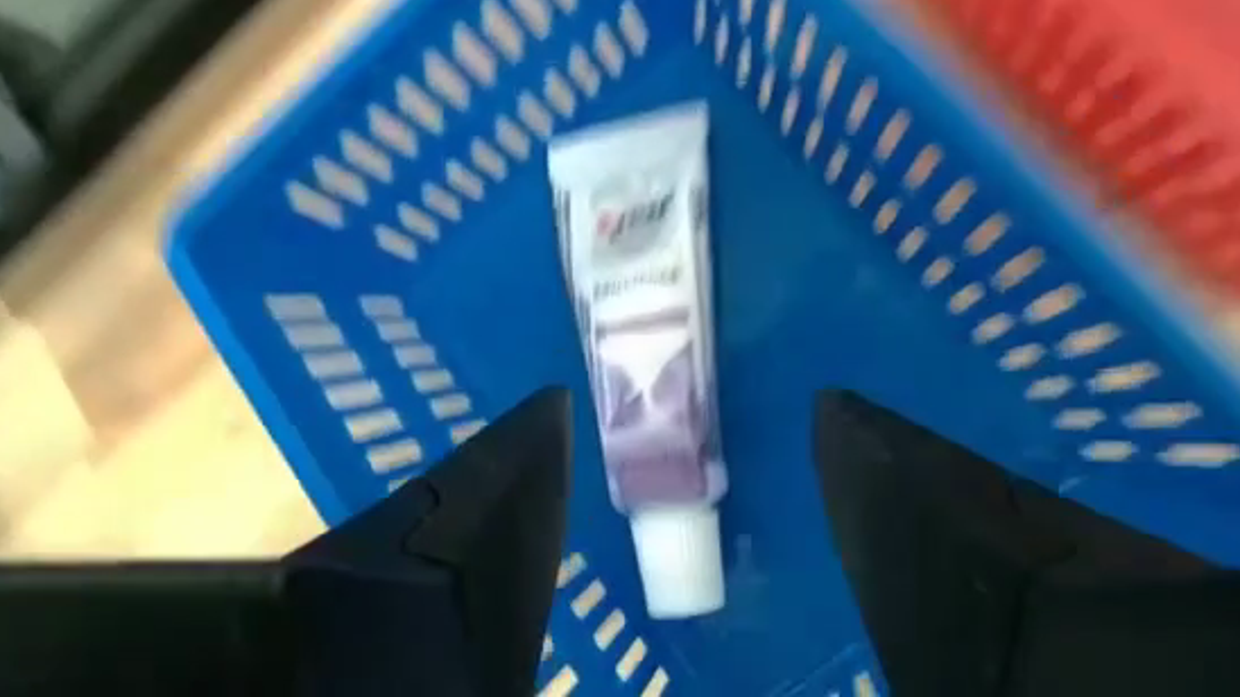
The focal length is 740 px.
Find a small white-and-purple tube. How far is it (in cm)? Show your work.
Location: (643, 356)
Opposite edges: (627, 119), (652, 616)
Apparent size = √((652 - 627)² + (616 - 119)²) = 498 px
True size ≈ 9.8 cm
Distance = focal length × true size / apparent size = 740 × 9.8 / 498 = 14.6 cm
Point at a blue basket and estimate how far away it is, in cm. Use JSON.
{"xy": [965, 356], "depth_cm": 14.3}
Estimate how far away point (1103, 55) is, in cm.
14.1
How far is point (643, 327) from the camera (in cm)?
13.6
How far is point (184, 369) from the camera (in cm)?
18.9
